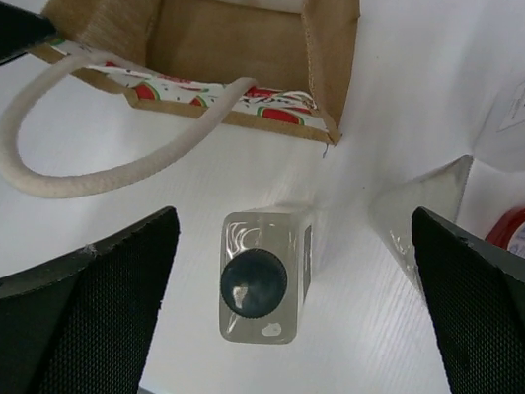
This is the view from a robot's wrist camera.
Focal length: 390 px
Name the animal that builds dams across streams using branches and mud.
The beaver
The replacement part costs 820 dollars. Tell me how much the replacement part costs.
820 dollars
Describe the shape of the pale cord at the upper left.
It bends round in a wide, rounded loop.
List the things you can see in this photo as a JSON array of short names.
["cardboard box", "thick pale cord", "clear bottle with a dark cap", "clear pointed object", "clear container at the right edge", "red object at the right edge", "black gripper fingers", "white surface"]
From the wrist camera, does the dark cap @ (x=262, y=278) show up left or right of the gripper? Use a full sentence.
Measured against the claw, the dark cap @ (x=262, y=278) lies left.
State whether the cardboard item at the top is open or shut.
Open
